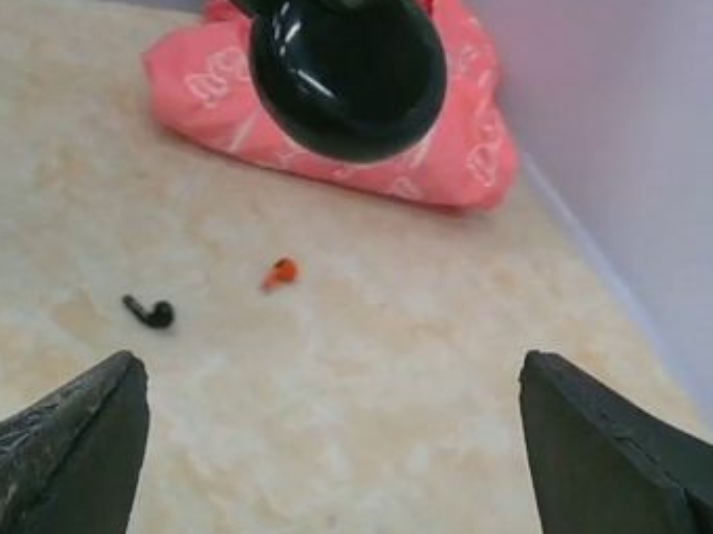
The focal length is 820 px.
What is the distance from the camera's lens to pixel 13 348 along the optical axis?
1.394 ft

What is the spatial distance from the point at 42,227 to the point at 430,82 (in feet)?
1.183

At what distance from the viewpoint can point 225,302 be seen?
1.681 ft

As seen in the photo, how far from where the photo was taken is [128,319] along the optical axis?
0.470 metres

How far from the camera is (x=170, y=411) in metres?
0.441

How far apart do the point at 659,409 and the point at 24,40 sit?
21.90 inches

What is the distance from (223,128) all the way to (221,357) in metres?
0.181

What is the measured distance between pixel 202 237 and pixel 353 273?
0.111m

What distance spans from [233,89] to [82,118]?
0.106 m

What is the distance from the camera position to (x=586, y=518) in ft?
0.369

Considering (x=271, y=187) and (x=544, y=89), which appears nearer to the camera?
(x=271, y=187)

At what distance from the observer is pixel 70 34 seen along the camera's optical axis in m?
0.629

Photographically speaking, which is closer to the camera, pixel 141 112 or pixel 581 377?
pixel 581 377

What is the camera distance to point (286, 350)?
0.507 meters

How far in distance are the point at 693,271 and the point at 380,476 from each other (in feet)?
1.174

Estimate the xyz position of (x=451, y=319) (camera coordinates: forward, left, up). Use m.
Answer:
(0.600, -0.069, -0.038)

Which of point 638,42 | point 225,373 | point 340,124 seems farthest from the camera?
point 638,42

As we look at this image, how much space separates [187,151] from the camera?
595 mm

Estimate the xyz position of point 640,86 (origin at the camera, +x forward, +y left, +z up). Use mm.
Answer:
(712, -248, 158)

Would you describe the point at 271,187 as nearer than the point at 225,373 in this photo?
No

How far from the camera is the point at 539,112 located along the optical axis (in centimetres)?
80.4

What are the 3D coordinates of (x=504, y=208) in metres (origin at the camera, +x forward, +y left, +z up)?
(0.742, -0.133, 0.053)

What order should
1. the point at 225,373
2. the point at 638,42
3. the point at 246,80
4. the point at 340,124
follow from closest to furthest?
the point at 340,124 < the point at 225,373 < the point at 246,80 < the point at 638,42
